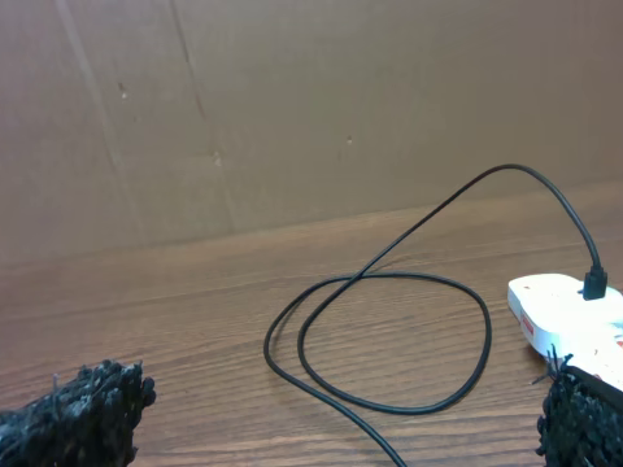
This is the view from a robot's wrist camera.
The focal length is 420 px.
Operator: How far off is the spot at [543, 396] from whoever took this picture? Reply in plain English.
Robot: It's roughly 29 centimetres from the lens.
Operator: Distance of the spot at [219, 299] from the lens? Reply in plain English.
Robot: About 51 centimetres.
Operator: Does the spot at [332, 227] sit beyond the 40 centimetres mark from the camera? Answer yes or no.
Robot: yes
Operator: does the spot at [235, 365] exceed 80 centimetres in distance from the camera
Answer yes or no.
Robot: no
